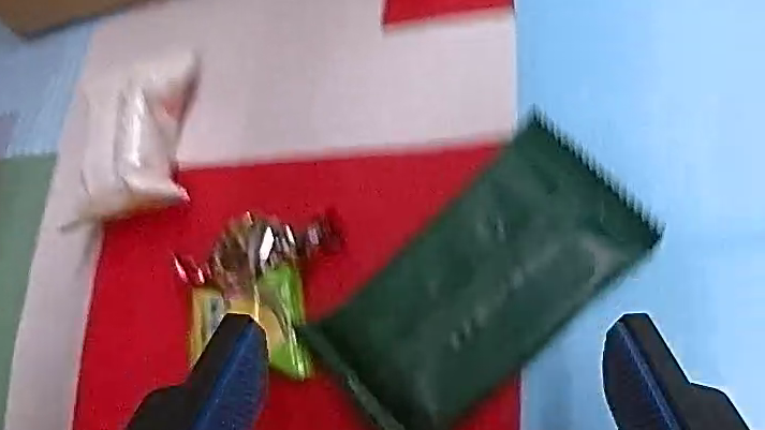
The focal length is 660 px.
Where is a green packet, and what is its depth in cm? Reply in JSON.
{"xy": [490, 283], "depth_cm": 16.3}
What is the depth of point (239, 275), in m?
0.18
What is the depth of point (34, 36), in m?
0.28
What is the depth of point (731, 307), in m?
0.15
